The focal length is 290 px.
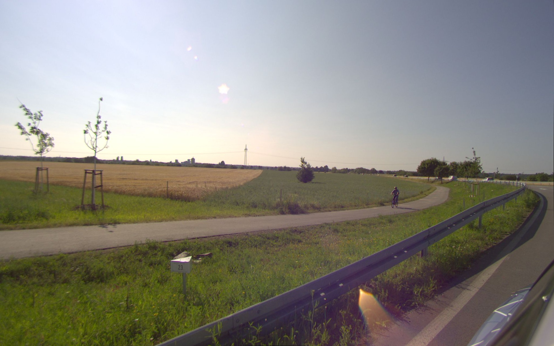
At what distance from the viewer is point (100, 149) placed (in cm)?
1357

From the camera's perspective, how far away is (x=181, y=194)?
18.8m

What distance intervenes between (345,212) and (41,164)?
2062 centimetres

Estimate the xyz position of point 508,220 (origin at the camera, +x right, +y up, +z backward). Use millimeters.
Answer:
(6979, -1463, -8512)

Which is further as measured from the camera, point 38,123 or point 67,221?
point 38,123

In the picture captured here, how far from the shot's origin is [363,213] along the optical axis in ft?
58.4

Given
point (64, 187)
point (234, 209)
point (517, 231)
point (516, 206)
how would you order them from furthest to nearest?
point (64, 187) → point (234, 209) → point (516, 206) → point (517, 231)

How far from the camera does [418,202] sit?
97.5 feet

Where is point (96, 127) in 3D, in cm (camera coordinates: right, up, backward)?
(-823, 187, -1333)

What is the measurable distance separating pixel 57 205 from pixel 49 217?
14.3 ft

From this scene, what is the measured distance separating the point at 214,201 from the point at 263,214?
4.56m

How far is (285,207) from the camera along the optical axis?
53.3 ft

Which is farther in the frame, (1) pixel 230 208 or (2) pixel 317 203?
(2) pixel 317 203

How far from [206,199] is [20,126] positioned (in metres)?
13.7

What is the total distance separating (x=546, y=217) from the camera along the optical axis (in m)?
9.62

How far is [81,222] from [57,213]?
2277 mm

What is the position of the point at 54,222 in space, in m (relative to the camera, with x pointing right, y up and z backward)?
(-6.99, -1.63, -9.15)

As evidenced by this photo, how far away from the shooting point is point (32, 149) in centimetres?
1951

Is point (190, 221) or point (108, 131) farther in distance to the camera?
point (108, 131)

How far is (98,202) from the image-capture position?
1465cm

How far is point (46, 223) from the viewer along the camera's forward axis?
8.96m

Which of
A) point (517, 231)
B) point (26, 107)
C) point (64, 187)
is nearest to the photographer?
point (517, 231)

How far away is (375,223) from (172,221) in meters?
9.19
